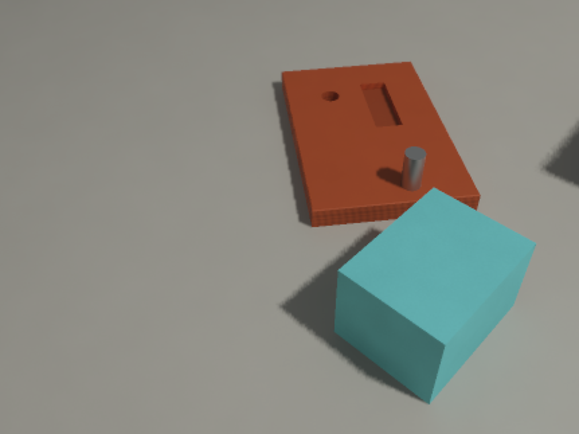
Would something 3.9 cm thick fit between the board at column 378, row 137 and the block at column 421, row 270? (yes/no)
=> No.
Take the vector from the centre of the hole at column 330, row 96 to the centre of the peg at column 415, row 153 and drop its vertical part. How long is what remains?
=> ~8.2 cm.
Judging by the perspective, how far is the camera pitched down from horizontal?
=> ~45 deg.
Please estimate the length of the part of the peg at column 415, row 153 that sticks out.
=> ~1.9 cm.
